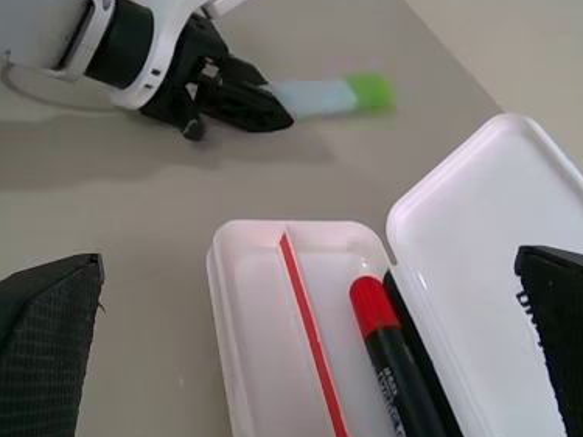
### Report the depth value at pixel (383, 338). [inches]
~10.9 in

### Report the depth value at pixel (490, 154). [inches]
~11.5 in

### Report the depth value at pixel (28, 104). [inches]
~15.0 in

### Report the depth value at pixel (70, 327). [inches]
~3.2 in

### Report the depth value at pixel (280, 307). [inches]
~12.0 in

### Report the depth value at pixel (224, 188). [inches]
~14.4 in

